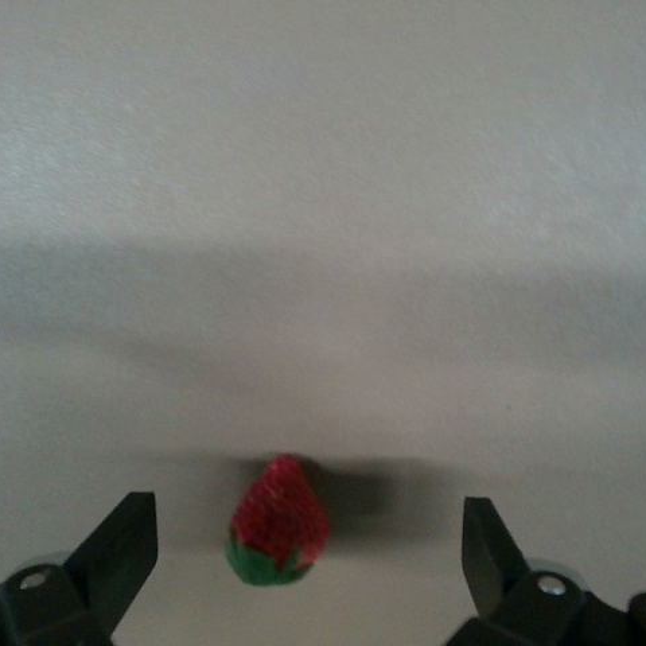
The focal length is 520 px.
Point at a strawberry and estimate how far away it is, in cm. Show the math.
Position in the image: (280, 528)
Edge pixels: (245, 580), (308, 485)
Apparent size = √((308 − 245)² + (580 − 485)²) = 114 px
True size ≈ 3.3 cm
Depth = focal length × true size / apparent size = 520 × 3.3 / 114 = 15.1 cm
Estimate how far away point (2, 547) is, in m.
0.184
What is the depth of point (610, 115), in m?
0.156
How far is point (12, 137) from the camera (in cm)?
16.1
